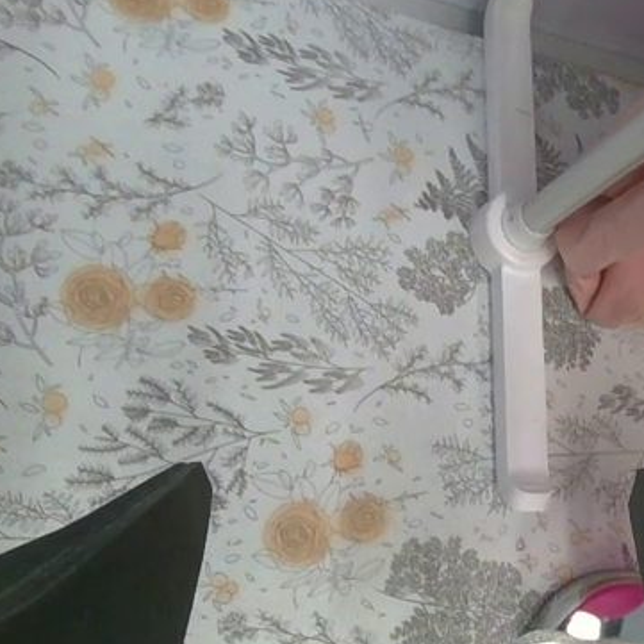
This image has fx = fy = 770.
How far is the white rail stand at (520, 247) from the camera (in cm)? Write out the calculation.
Real size ~ 5.1 cm
Edges: (475, 251), (551, 245)
Apparent size = sqrt((551 - 475)**2 + (251 - 245)**2) = 76 px
Distance = focal length * real size / apparent size = 770 * 5.1 / 76 = 51.7 cm
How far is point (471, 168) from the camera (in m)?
0.539
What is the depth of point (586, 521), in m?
0.520
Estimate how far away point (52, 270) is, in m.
0.441
